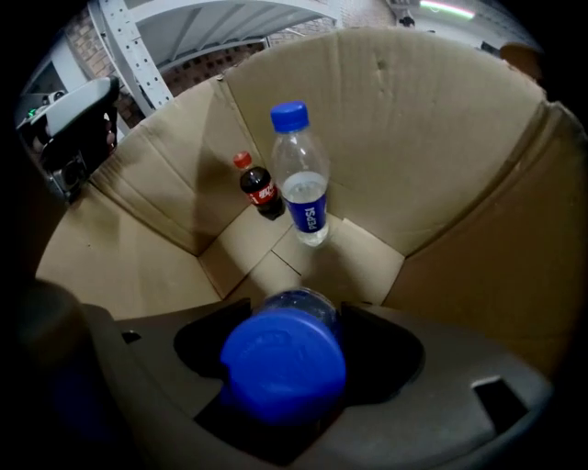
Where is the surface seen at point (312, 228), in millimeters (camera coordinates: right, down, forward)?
(31, -4, 224)

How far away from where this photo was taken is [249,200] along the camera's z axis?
1.202 ft

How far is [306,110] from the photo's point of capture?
97mm

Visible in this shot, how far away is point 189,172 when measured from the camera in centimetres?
22.0

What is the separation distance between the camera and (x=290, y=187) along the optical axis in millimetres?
154

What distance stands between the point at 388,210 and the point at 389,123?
0.428ft

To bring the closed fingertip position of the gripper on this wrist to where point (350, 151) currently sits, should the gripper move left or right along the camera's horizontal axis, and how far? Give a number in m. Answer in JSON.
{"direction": "right", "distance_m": 0.083}

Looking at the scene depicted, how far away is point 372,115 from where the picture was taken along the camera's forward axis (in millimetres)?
109

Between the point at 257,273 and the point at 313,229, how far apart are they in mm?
152

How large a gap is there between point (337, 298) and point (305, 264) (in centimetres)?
8.9

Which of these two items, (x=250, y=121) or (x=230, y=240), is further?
(x=230, y=240)

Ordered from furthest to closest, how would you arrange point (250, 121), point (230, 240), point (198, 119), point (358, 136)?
point (230, 240) > point (250, 121) > point (198, 119) > point (358, 136)

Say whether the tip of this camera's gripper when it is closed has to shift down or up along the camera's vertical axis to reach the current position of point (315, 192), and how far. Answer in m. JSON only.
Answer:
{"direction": "up", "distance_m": 0.098}

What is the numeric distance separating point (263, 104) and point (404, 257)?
39.1 cm

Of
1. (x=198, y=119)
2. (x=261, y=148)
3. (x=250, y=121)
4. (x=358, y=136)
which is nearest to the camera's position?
(x=358, y=136)

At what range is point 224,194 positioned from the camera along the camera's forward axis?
0.302 m

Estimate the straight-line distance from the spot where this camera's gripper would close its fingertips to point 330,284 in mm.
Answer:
164

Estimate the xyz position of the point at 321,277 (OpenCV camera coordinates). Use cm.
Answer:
(5.2, 9.0, 25.3)

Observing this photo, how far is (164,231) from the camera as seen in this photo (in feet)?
0.747

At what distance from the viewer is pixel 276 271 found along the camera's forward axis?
0.904ft

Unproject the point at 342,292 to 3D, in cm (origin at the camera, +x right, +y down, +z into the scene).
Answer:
(8.8, 11.4, 23.4)

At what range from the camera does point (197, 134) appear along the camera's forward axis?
0.193 metres

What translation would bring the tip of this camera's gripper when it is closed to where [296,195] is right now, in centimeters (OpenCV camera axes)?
(1.0, -9.6, 5.5)

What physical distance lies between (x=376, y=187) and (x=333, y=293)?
0.193 meters

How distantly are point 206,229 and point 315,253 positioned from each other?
267 millimetres

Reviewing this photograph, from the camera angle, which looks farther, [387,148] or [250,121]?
[250,121]
